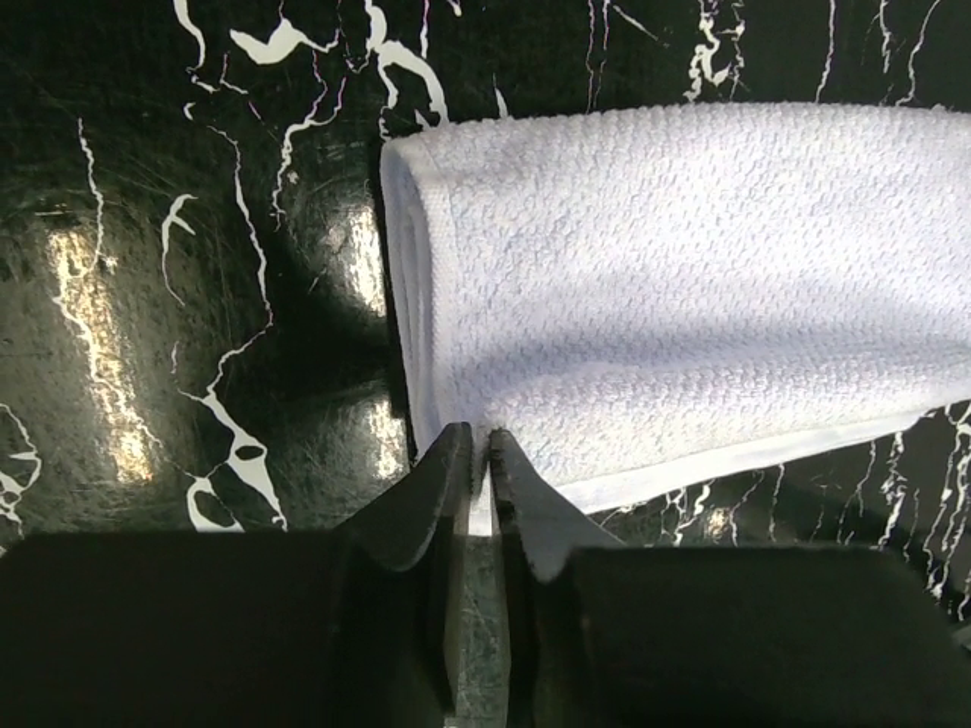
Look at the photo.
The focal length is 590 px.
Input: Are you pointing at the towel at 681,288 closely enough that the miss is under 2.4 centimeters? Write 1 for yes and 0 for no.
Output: 0
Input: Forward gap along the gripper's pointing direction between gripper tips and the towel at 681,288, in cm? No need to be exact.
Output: 5
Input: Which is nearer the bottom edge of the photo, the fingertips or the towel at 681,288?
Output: the fingertips
